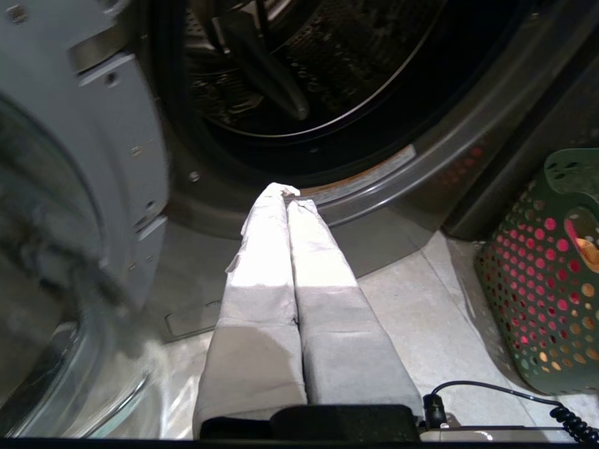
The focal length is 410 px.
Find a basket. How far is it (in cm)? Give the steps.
Position in the image: (560, 260)
Endpoints: (561, 151), (561, 393)
Size in pixels = 393 − 151 = 242 px
Physical size ≈ 41.7 cm
Distance = focal length × physical size / size in pixels = 410 × 41.7 / 242 = 70.6 cm
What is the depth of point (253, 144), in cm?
57.0
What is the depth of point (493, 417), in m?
0.73
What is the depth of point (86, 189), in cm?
29.2
